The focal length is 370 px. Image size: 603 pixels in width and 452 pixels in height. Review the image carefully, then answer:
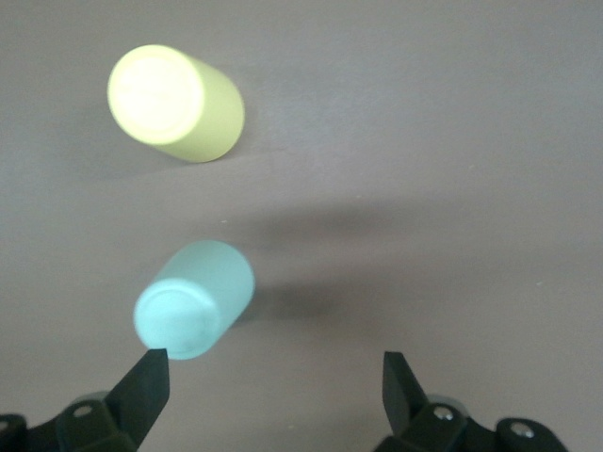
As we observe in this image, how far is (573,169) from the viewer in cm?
29.3

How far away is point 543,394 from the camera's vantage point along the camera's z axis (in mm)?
326

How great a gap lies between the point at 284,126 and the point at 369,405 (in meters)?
0.258

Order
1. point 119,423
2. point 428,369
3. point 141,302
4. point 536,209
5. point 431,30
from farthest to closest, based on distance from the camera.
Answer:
point 428,369 → point 536,209 → point 431,30 → point 141,302 → point 119,423

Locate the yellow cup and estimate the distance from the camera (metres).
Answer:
(175, 95), 0.210 metres

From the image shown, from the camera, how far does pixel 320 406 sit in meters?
0.332

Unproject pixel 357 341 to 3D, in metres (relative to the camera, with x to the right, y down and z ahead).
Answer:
(0.047, 0.100, 0.321)

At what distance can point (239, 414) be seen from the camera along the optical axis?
1.099ft

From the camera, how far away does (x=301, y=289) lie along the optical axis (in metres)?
0.314

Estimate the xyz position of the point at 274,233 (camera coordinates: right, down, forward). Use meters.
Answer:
(-0.025, 0.005, 0.307)

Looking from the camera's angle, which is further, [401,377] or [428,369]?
[428,369]

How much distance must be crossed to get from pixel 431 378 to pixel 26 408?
374 millimetres

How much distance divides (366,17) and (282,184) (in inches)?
5.66

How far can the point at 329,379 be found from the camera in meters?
0.327

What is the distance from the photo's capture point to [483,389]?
326 millimetres

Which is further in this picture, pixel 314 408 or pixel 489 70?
pixel 314 408

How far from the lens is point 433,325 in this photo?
31.7 cm

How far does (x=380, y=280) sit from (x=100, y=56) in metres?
0.291
